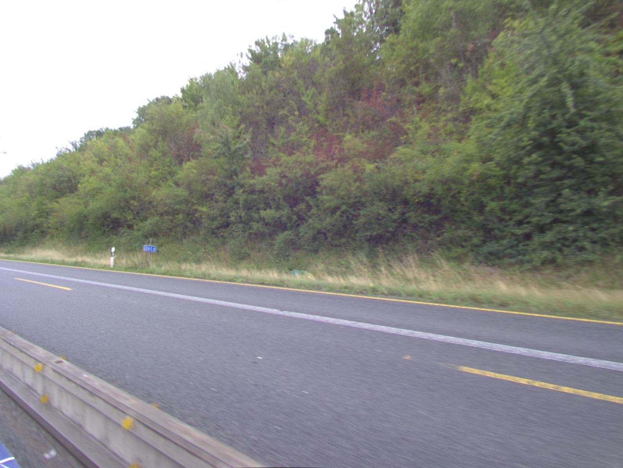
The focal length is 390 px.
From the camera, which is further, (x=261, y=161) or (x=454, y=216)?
(x=261, y=161)

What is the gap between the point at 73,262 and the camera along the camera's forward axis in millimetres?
24661

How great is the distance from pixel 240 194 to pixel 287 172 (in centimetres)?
242

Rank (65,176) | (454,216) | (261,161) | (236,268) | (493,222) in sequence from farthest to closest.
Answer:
1. (65,176)
2. (261,161)
3. (236,268)
4. (454,216)
5. (493,222)

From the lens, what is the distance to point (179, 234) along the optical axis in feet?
68.7

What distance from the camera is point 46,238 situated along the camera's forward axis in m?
34.6

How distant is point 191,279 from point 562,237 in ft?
37.9

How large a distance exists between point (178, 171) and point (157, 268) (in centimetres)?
883

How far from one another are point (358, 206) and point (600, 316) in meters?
8.06

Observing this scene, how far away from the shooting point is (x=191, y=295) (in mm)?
9835

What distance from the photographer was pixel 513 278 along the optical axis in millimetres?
10445

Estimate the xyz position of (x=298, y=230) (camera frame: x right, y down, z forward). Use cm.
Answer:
(-57, -12, 1584)

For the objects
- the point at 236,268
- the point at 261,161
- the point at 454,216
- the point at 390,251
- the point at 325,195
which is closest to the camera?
the point at 454,216

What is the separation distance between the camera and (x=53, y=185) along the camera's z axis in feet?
121

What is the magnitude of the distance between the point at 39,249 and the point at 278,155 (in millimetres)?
25486

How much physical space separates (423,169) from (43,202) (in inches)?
1519

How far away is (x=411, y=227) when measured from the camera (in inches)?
515

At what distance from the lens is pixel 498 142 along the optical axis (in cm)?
1122

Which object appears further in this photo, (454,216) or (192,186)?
(192,186)

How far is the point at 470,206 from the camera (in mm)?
11883

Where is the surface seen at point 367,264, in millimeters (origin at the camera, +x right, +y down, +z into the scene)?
(1808, 957, 12858)

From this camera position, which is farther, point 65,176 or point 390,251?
point 65,176

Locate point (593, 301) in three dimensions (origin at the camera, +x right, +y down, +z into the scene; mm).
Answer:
(5313, 1242, 7767)
